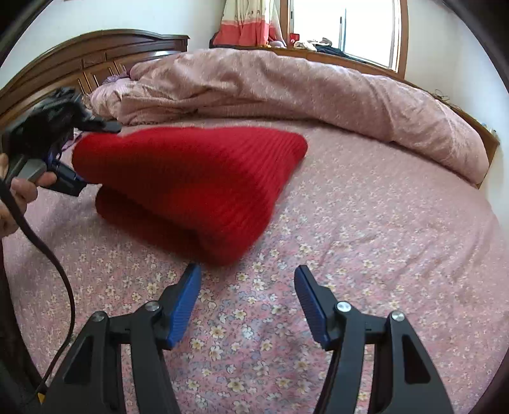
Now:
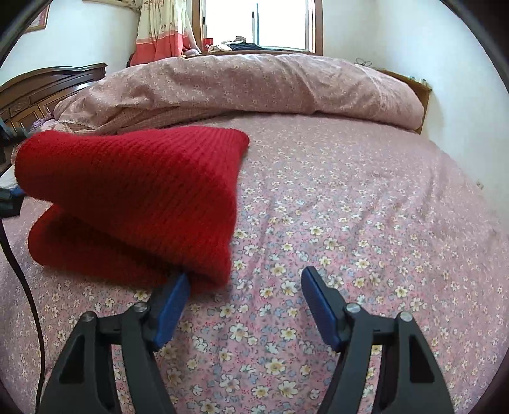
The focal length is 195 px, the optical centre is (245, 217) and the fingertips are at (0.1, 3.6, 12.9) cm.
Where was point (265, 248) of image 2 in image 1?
[324, 267]
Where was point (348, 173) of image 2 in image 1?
[408, 216]
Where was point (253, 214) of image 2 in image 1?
[320, 232]
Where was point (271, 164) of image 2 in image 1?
[344, 187]
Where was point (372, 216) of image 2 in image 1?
[415, 265]
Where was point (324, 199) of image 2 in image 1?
[381, 237]
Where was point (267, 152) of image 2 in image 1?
[342, 173]
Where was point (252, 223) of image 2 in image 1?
[317, 240]
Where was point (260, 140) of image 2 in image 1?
[338, 159]
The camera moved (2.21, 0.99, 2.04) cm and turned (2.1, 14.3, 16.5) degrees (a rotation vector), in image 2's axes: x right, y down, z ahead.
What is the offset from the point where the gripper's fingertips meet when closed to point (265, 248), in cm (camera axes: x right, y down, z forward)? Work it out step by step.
Match in image 1: (324, 267)
Lens distortion: too large to triangulate
Depth by eye ≈ 14.4 cm
Right of the camera = (x - centre x) · depth / focal length = (265 - 245) · 14.4 / 195 = 1.5 cm
Down from the camera = (y - centre y) · depth / focal length = (248 - 217) · 14.4 / 195 = 2.3 cm
From the fingertips = (right, down, depth) - fingertips = (1.5, 2.3, 14.4) - (0.1, 3.6, 12.9) = (1.4, -1.3, 1.5) cm
If I closed now, would that point be between the fingertips? no
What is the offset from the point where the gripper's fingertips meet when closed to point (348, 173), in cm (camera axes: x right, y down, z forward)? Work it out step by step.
Match in image 1: (408, 216)
Lens distortion: too large to triangulate
Depth by eye ≈ 22.2 cm
Right of the camera ≈ 13.3 cm
Down from the camera ≈ -5.7 cm
From the fingertips = (right, down, depth) - fingertips = (13.3, -5.7, 22.2) - (0.1, 3.6, 12.9) = (13.2, -9.3, 9.3) cm
If I closed now, would that point be between the fingertips? no
